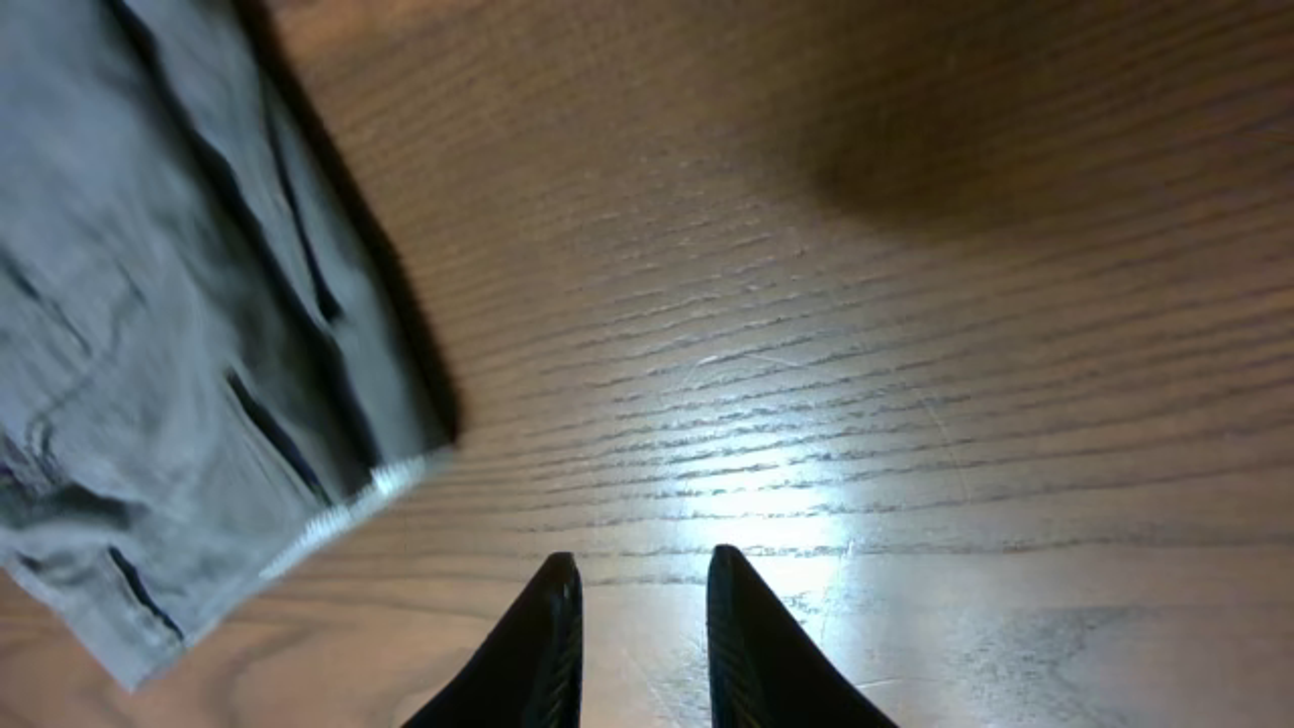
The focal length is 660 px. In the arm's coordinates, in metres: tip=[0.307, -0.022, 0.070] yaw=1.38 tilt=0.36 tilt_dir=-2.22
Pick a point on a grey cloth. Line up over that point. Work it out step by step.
Grey cloth: pixel (217, 413)
Where the gripper would land: (746, 412)
Error right in the image ≈ -0.180 m
Error up in the image ≈ -0.018 m
Image right, in the arm's axes = (cos(yaw), sin(yaw)) = (cos(1.38), sin(1.38)) = (0.190, 0.982)
Image up, in the arm's axes = (-sin(yaw), cos(yaw)) = (-0.982, 0.190)
Move = error right × image right + error up × image up = -0.180 × (0.190, 0.982) + (-0.018) × (-0.982, 0.190) = (-0.017, -0.180) m
New position = tip + move = (0.307, -0.022) + (-0.017, -0.180) = (0.290, -0.202) m
Distance to move = √((-0.017)² + (-0.180)²) = 0.181 m
Already lined up (within 0.02 m)? 0.181 ≥ 0.02, so no
